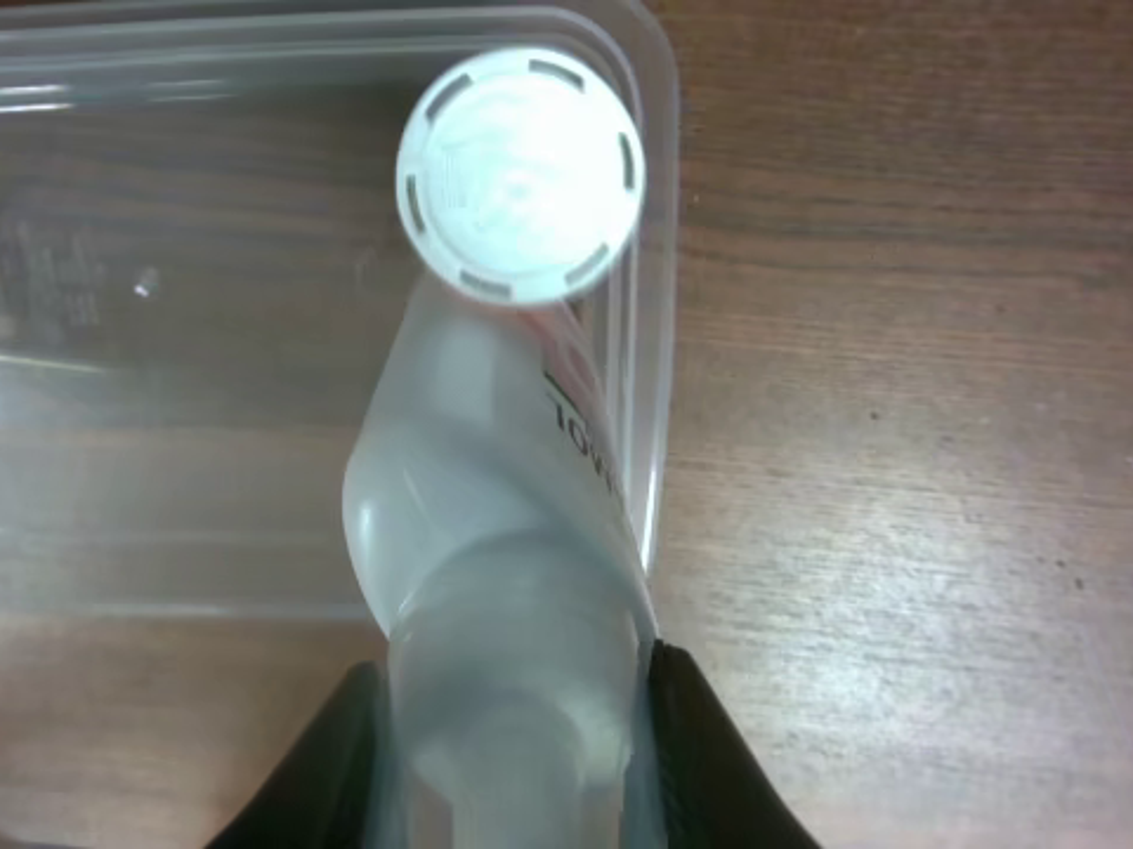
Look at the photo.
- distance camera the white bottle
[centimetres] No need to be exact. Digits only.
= 9
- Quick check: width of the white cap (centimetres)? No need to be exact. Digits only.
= 3
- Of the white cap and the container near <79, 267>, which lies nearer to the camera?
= white cap
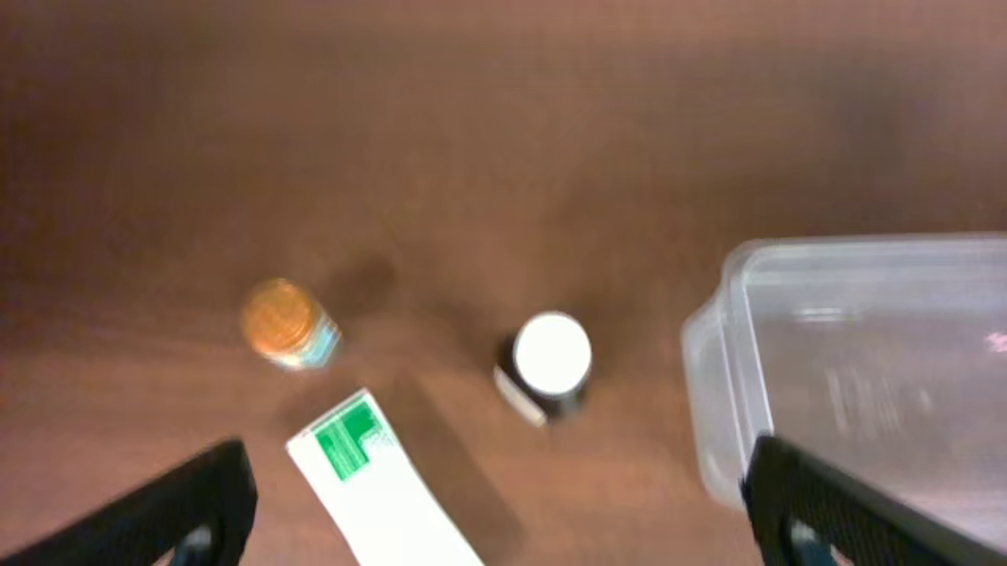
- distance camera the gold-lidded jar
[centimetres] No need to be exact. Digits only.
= 27
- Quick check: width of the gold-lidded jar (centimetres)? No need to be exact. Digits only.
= 4
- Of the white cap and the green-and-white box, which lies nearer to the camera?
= white cap
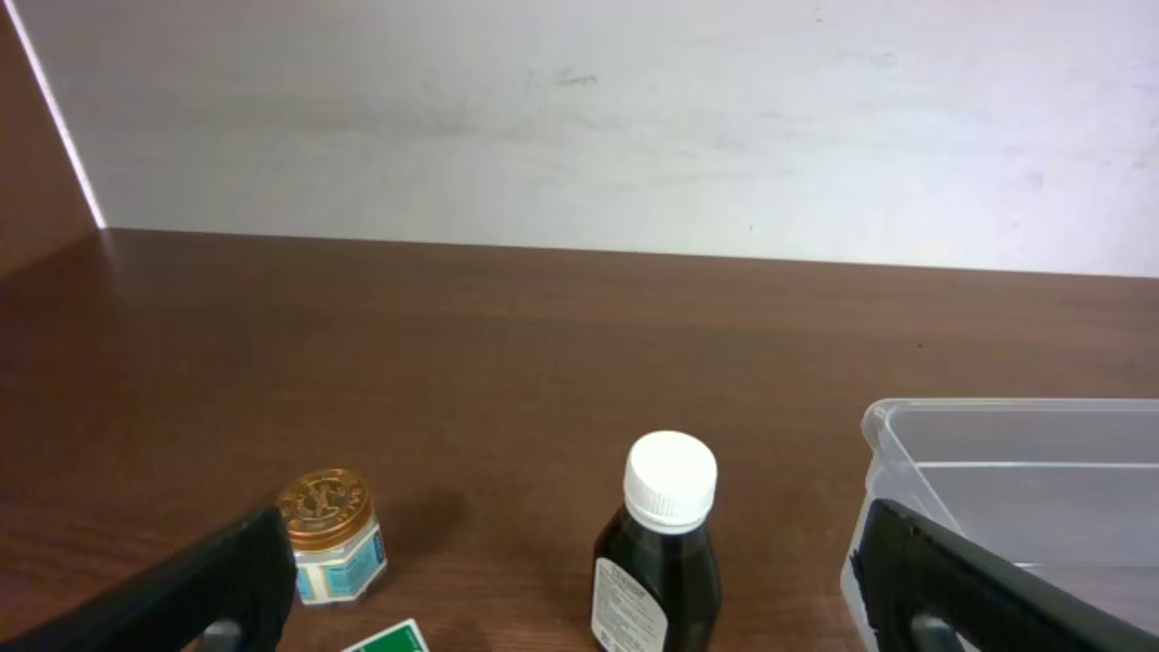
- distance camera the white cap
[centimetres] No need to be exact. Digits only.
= 19
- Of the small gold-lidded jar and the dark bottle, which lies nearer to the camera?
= dark bottle
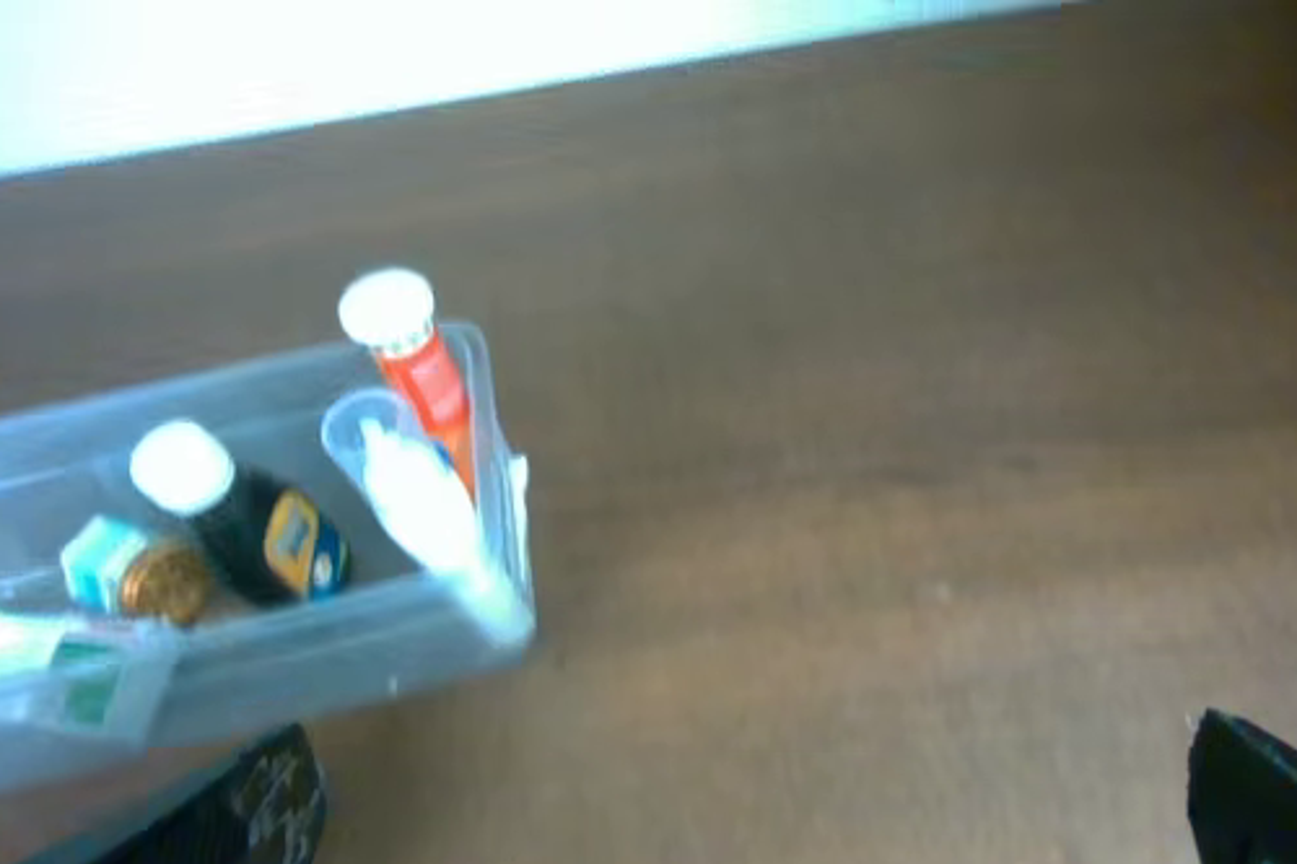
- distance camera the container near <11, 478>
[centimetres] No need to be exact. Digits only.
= 37
